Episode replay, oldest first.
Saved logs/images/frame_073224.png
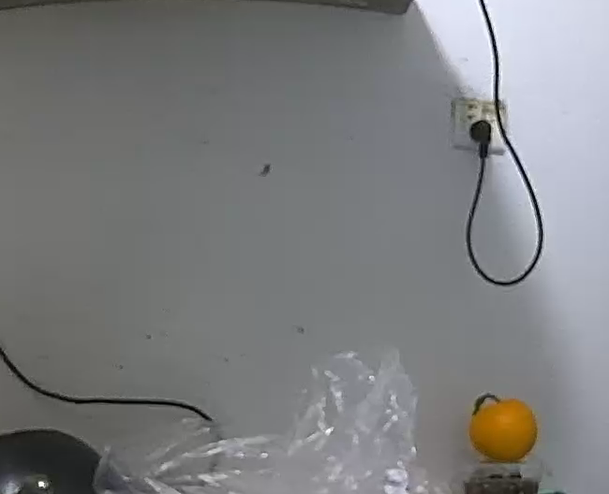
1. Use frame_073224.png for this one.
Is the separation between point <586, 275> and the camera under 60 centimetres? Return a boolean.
False
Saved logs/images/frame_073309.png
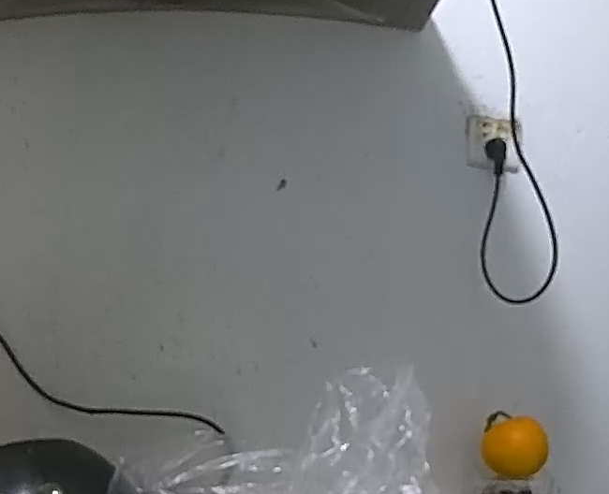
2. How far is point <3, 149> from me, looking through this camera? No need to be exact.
86 centimetres
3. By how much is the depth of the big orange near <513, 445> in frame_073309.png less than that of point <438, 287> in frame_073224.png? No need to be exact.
16 centimetres
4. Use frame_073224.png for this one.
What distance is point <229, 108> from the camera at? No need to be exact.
88 centimetres
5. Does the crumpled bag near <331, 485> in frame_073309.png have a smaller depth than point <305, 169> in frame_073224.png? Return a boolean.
True
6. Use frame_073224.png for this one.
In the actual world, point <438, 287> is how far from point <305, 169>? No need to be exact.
27 centimetres
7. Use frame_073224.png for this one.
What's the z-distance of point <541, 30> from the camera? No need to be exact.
94 centimetres
